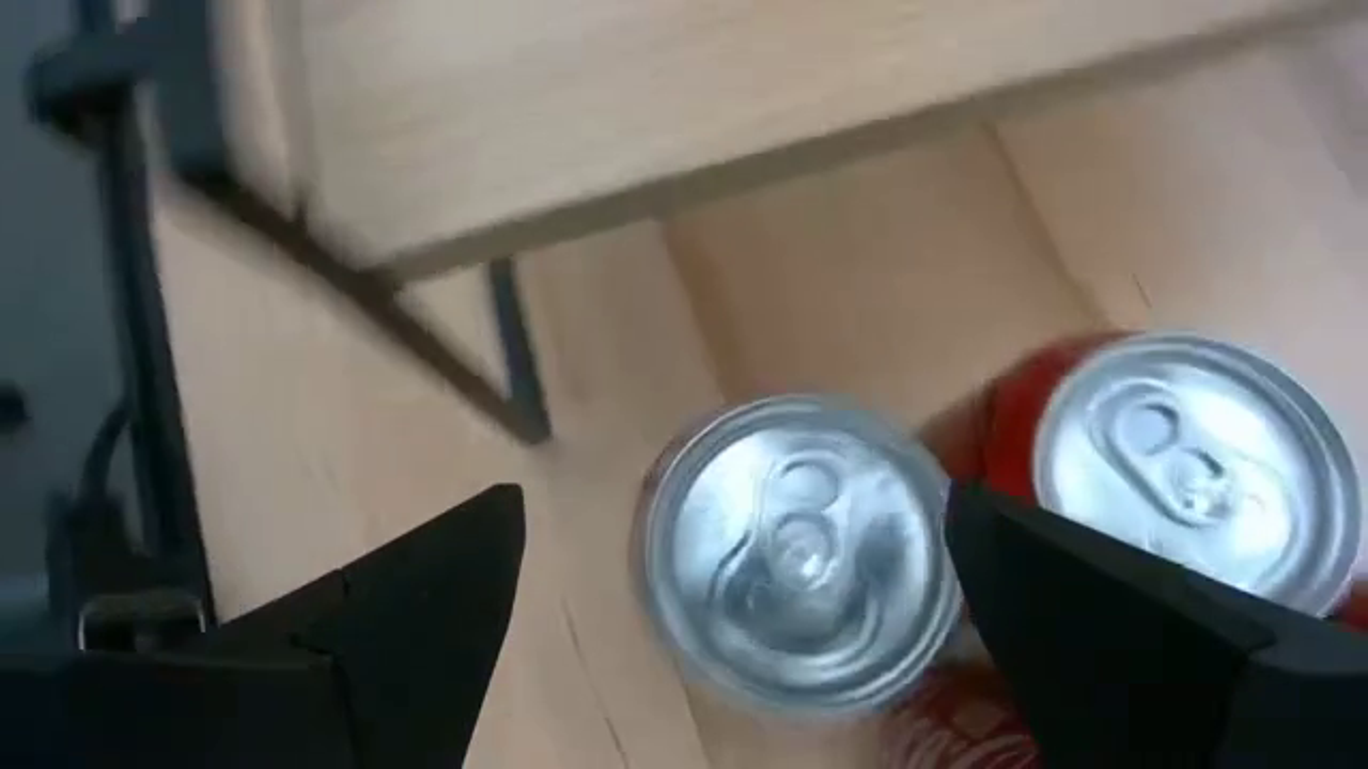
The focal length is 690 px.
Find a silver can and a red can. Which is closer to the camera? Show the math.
Silver can: pixel (800, 588), depth: about 12.1 cm
Red can: pixel (952, 729), depth: about 17.8 cm
Compare the depths: 12.1 < 17.8
Answer: silver can
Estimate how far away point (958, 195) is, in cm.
26.8
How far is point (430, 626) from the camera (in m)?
0.075
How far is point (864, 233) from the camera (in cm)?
26.6
